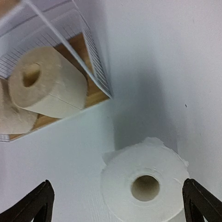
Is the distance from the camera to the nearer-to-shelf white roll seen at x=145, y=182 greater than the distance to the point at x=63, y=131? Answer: No.
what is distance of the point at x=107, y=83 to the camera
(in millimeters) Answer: 315 mm.
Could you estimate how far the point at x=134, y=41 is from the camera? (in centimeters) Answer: 32.3 cm.
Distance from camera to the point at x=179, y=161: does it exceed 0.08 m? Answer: Yes.
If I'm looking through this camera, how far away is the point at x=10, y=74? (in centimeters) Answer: 41.3 cm.
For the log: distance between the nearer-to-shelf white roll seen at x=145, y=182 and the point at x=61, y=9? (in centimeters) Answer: 51.3 cm.
